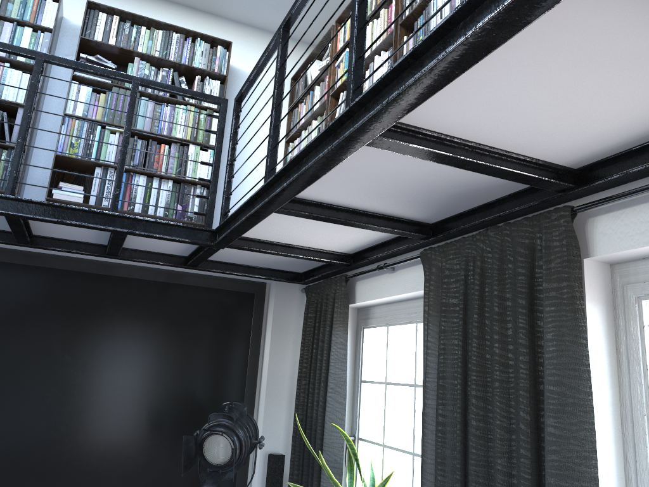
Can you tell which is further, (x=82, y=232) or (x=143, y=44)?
(x=143, y=44)

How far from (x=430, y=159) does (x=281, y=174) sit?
2.18 feet

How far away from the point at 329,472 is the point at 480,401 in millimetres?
1125

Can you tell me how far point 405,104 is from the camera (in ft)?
4.67

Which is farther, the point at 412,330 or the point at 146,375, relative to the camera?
the point at 146,375

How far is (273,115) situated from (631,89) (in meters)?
1.49

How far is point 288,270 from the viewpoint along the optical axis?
14.0ft

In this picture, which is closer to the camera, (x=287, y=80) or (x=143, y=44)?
(x=143, y=44)

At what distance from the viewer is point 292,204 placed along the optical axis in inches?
98.5

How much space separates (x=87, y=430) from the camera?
3678 mm

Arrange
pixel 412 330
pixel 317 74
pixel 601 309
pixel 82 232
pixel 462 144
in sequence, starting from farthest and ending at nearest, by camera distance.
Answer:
pixel 317 74, pixel 82 232, pixel 412 330, pixel 601 309, pixel 462 144

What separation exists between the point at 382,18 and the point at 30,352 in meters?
3.05

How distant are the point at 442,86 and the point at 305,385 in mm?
2879

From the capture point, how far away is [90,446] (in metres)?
3.66

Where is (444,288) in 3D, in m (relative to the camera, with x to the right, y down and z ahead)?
(0.53, 0.30, 2.49)

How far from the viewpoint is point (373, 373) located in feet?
11.4

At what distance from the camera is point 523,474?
186 cm

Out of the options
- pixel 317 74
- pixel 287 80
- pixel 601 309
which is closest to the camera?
pixel 601 309

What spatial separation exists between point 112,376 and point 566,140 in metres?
3.28

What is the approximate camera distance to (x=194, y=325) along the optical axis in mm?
4100

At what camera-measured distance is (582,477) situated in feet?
5.68

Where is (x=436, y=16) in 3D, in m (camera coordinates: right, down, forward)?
(0.53, -0.97, 2.67)

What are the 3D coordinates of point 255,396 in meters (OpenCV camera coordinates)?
(-0.51, 1.30, 4.16)
